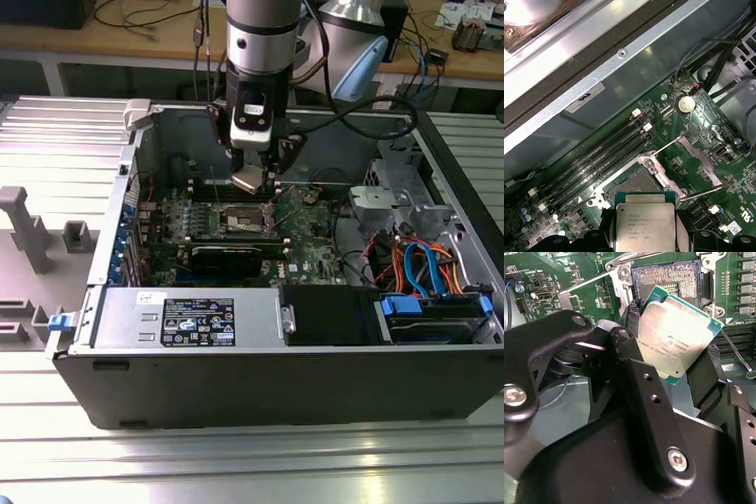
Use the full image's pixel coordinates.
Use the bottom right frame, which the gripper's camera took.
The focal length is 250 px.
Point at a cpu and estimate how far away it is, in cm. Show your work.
Position in the image: (671, 343)
Endpoints: (639, 318), (699, 354)
Apparent size = sqrt((699 - 639)**2 + (354 - 318)**2) = 70 px
Physical size ~ 4.1 cm
Distance = focal length * physical size / apparent size = 250 * 4.1 / 70 = 14.6 cm
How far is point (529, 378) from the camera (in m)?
0.070
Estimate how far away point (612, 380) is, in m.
0.103
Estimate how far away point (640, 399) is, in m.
0.078
